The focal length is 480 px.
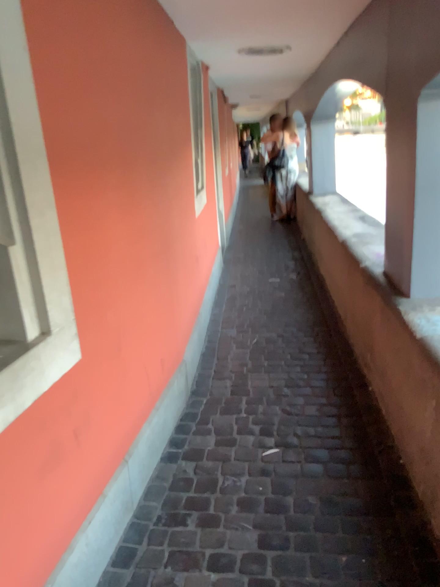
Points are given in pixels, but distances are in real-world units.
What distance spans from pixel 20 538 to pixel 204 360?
1.90 meters

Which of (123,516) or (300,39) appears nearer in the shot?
(123,516)

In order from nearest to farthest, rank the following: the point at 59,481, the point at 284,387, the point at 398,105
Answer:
the point at 59,481
the point at 398,105
the point at 284,387

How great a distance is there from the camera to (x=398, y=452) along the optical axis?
1.96 m

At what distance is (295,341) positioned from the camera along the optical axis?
3275 mm

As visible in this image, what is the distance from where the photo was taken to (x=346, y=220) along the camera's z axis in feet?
13.8

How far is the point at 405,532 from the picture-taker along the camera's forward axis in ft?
5.46

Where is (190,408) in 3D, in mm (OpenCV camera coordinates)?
(-152, 637, 2531)

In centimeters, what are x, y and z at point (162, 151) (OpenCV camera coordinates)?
(-27, -65, 230)

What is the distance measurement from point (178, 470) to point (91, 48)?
1.65 m

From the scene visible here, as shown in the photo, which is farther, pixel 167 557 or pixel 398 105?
pixel 398 105

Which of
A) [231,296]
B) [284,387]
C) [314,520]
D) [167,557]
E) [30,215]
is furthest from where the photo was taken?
[231,296]

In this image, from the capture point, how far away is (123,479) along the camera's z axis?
69.4 inches

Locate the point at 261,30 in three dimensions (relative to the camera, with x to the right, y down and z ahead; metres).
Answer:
(0.25, -1.52, 2.84)

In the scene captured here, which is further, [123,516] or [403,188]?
[403,188]

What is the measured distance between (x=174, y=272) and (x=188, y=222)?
0.64 m

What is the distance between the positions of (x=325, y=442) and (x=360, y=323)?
840mm

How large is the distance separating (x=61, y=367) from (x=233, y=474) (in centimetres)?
100

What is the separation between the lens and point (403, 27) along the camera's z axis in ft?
6.31

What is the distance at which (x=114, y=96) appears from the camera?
170 centimetres

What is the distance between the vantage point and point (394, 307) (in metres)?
2.11

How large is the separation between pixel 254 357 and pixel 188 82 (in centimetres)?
191

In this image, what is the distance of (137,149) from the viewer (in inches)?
76.4
